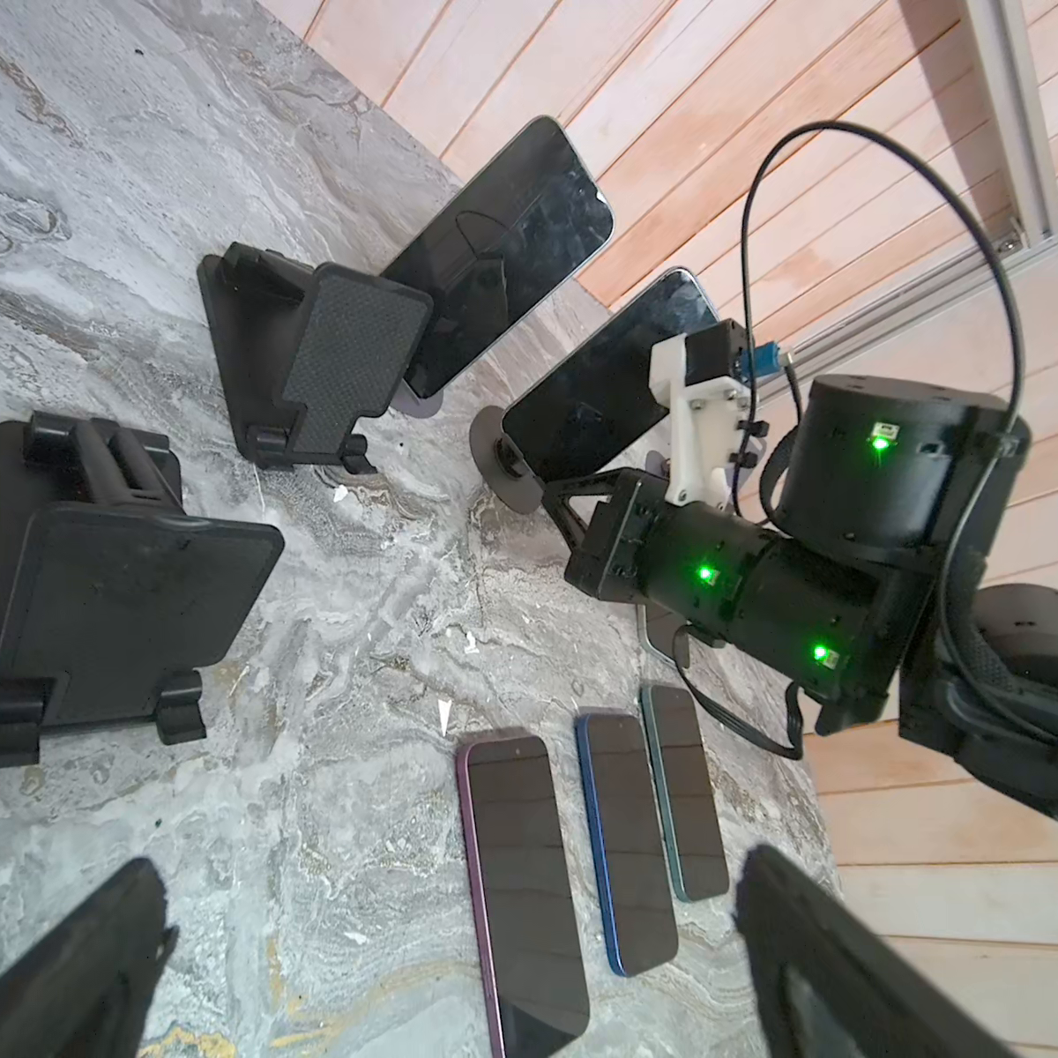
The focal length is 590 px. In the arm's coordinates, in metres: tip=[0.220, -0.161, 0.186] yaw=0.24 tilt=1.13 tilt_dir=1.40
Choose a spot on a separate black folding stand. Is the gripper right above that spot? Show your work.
Separate black folding stand: at (122, 585)
Where the gripper would land: (119, 901)
Error right in the image ≈ -0.038 m
Error up in the image ≈ 0.075 m
Image right, in the arm's axes = (cos(yaw), sin(yaw)) = (cos(0.24), sin(0.24)) = (0.971, 0.238)
Image up, in the arm's axes = (-sin(yaw), cos(yaw)) = (-0.238, 0.971)
Move = error right × image right + error up × image up = -0.038 × (0.971, 0.238) + 0.075 × (-0.238, 0.971) = (-0.055, 0.064) m
Goal = tip + move = (0.220, -0.161) + (-0.055, 0.064) = (0.165, -0.097) m
Length of the move = √((-0.055)² + 0.064²) = 0.084 m
Lined up (within 0.02 m)? 0.084 ≥ 0.02, so no
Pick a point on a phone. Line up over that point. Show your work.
Phone: at (510, 813)
Where the gripper would land: (119, 901)
Error right in the image ≈ 0.196 m
Error up in the image ≈ 0.040 m
Image right, in the arm's axes = (cos(yaw), sin(yaw)) = (cos(0.24), sin(0.24)) = (0.971, 0.238)
Image up, in the arm's axes = (-sin(yaw), cos(yaw)) = (-0.238, 0.971)
Move = error right × image right + error up × image up = 0.196 × (0.971, 0.238) + 0.040 × (-0.238, 0.971) = (0.181, 0.085) m
Goal = tip + move = (0.220, -0.161) + (0.181, 0.085) = (0.401, -0.076) m
Length of the move = √(0.181² + 0.085²) = 0.200 m
Lined up to begin with (within 0.02 m)? 0.200 ≥ 0.02, so no
